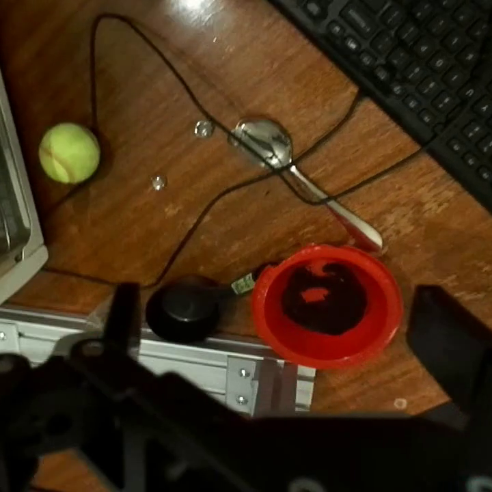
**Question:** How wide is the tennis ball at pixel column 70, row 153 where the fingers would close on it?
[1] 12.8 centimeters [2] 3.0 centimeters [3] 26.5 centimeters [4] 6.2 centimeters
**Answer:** [4]

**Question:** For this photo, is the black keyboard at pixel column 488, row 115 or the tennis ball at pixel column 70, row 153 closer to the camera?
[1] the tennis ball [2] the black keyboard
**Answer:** [2]

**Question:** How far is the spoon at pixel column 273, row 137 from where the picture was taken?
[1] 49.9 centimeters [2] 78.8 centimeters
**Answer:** [1]

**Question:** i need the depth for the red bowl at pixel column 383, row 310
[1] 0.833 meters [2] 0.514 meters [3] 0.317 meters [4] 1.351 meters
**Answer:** [2]

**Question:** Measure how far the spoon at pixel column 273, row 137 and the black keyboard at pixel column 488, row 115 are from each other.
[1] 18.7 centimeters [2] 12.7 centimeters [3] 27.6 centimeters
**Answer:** [1]

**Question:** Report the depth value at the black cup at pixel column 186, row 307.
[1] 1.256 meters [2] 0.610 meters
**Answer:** [2]

